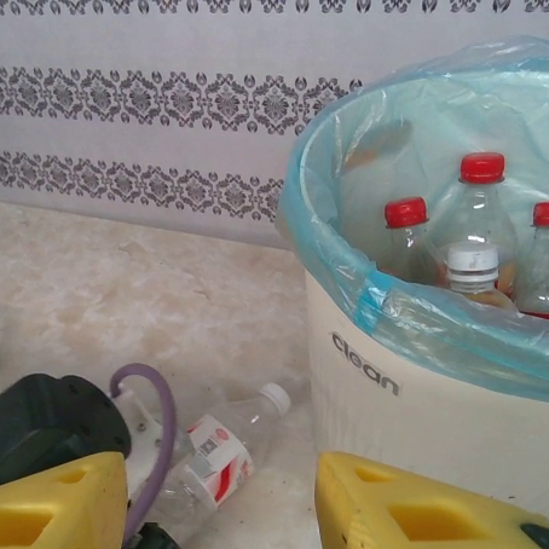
Would shifting the thin crinkled turquoise bag seen at (399, 134) to the right be the way to align it with the stationary gripper?
no
Would the bin seen at (435, 423) need to be nudged right or left to be horizontally centred in the image?
left
For the bin seen at (435, 423) to reach the thin crinkled turquoise bag seen at (399, 134), which vertical direction in the image does it need to move?
up
